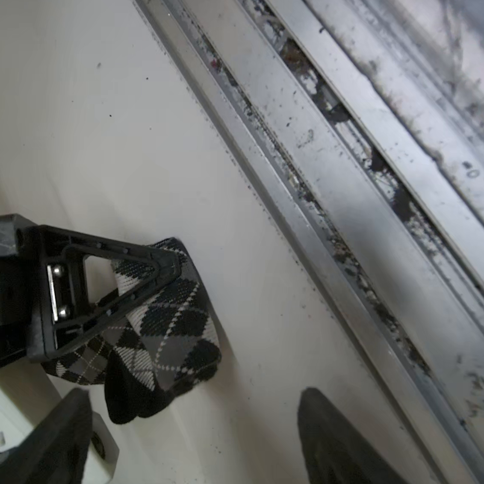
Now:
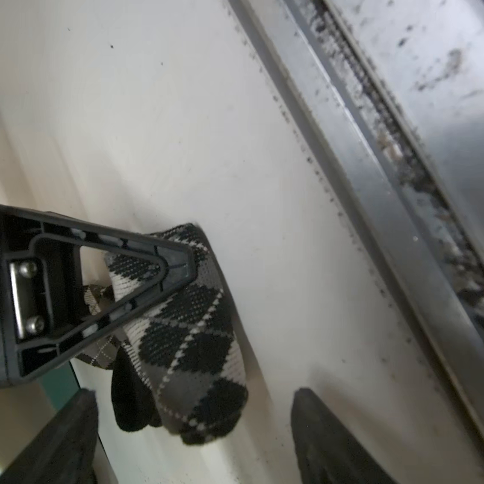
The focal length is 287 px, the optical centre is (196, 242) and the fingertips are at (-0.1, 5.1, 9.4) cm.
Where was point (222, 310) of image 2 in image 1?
[200, 296]
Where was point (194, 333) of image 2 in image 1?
[181, 310]
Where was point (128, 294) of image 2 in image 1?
[131, 289]
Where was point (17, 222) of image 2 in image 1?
[50, 236]
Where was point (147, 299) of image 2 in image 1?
[146, 291]
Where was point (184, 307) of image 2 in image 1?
[173, 294]
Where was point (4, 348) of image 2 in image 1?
[42, 329]
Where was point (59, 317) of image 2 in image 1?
[79, 308]
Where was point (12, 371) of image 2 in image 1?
[48, 346]
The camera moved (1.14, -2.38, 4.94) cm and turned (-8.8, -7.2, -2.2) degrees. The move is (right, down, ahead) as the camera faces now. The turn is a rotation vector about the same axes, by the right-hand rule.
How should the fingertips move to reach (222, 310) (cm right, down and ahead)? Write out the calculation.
Match in image 1: (200, 296)
Lens distortion: small
Without the rotation = (200, 296) rotated by (8.8, 7.2, 2.2) degrees = (235, 252)
Parallax in y = 252 - 310 = -58 px
Pixels from centre = 252 - 242 = 10 px
Depth = (focal length × move down - pixels from centre × move ahead) / parallax = (287 × (-2.38) - 10 × 4.94) / (-58) = (-683.06 - 49.4) / (-58) = -732.46 / (-58) = 12.6 cm
Right of the camera ≈ 1.1 cm
Down from the camera ≈ 2.8 cm
From the fingertips = (right, down, depth) - fingertips = (1.1, 2.8, 12.6) - (-0.1, 5.1, 9.4) = (1.2, -2.3, 3.2) cm
Between the fingers? no
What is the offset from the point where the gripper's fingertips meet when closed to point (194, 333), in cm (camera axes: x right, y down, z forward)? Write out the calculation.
Match in image 1: (181, 310)
Lens distortion: small
Without the rotation = (181, 310) rotated by (8.8, 7.2, 2.2) degrees = (215, 265)
Parallax in y = 265 - 333 = -68 px
Pixels from centre = 265 - 242 = 23 px
Depth = (focal length × move down - pixels from centre × move ahead) / parallax = (287 × (-2.38) - 23 × 4.94) / (-68) = (-683.06 - 113.62) / (-68) = -796.68 / (-68) = 11.7 cm
Right of the camera ≈ -0.1 cm
Down from the camera ≈ 3.5 cm
From the fingertips = (right, down, depth) - fingertips = (-0.1, 3.5, 11.7) - (-0.1, 5.1, 9.4) = (0.0, -1.6, 2.3) cm
Between the fingers? no
